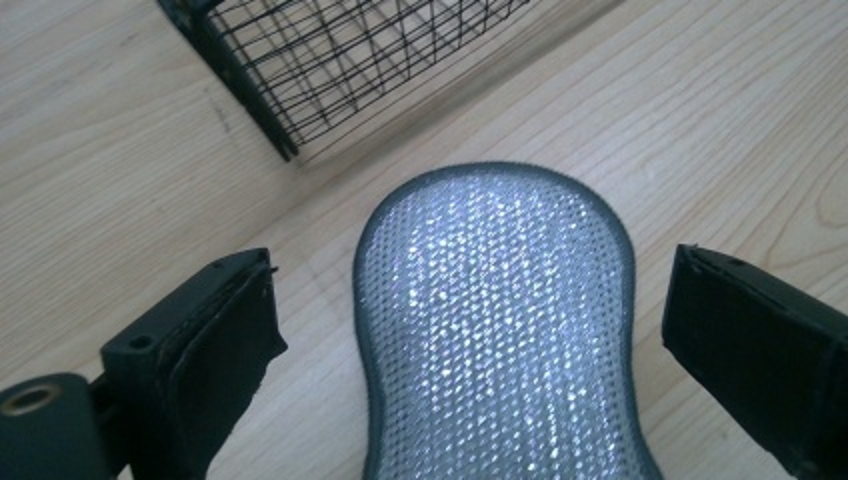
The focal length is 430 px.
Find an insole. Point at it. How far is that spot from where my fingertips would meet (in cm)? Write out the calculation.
Where the fingertips would meet: pixel (463, 265), depth ≈ 11.2 cm
Insole: pixel (493, 269), depth ≈ 15.5 cm
Forward = object depth − fingertip depth = 15.5 − 11.2 = 4.3 cm
Right of the fingertips ≈ 1.5 cm
Down from the fingertips ≈ 0.4 cm
Straight-line distance = √(forward² + right² + down²) = √(4.3² + 1.5² + 0.4²) = 4.6 cm
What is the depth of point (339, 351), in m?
0.159
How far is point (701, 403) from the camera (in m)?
0.144
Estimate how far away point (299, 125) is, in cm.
18.9
